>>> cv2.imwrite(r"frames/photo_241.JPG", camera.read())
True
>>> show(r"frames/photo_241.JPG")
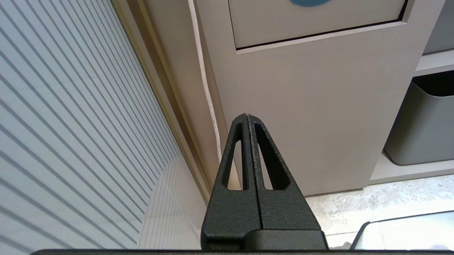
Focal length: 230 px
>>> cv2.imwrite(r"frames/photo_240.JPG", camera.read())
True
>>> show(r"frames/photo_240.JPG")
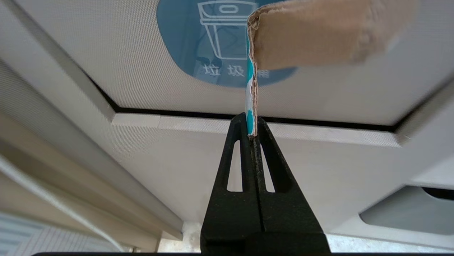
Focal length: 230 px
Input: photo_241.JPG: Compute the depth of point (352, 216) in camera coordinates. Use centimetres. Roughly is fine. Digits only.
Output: 72
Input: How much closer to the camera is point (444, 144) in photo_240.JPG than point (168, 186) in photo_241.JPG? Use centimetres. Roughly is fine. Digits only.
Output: 15
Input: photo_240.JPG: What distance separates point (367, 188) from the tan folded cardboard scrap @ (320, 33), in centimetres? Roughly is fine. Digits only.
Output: 27
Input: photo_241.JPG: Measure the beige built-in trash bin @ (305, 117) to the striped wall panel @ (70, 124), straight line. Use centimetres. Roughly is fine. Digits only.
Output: 46
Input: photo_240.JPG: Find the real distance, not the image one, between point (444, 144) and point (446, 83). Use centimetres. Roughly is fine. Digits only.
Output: 8
